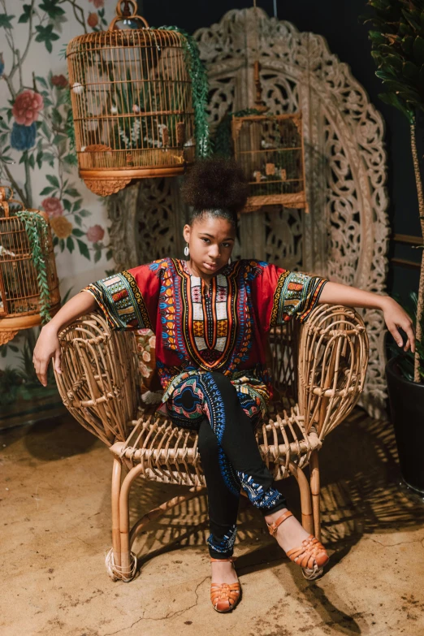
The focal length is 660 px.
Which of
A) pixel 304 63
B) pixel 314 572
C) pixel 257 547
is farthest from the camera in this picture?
pixel 304 63

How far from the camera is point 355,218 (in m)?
3.50

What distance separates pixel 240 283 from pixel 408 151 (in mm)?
1225

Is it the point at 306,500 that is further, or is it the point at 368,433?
the point at 368,433

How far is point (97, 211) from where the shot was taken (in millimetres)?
3654

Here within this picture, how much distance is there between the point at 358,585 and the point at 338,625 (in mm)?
210

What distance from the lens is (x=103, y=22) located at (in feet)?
11.4

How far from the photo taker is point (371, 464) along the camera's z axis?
310 centimetres

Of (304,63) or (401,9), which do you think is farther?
(304,63)

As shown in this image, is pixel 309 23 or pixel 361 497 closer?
pixel 361 497

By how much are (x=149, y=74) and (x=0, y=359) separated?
1.70m

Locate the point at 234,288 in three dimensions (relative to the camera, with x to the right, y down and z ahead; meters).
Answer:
(0.08, -0.11, 2.46)

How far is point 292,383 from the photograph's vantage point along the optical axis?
9.21 ft

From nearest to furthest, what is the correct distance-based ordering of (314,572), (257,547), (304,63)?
(314,572) < (257,547) < (304,63)

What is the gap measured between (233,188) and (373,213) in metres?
1.20

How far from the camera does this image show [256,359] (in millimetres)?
2545

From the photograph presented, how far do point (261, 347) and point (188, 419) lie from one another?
1.37 feet

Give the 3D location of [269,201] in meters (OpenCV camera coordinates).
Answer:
(0.29, -0.59, 3.32)

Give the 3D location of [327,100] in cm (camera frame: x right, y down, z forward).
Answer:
(58, -110, 333)

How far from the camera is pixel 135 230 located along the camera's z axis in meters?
3.55

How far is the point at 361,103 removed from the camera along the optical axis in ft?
10.5

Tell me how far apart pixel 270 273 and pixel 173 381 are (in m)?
0.54

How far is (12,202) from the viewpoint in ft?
11.3
